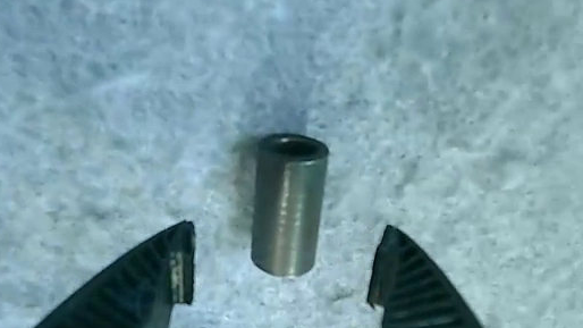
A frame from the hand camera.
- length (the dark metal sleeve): 3.7cm.
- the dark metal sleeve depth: 12.6cm.
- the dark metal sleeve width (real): 1.7cm.
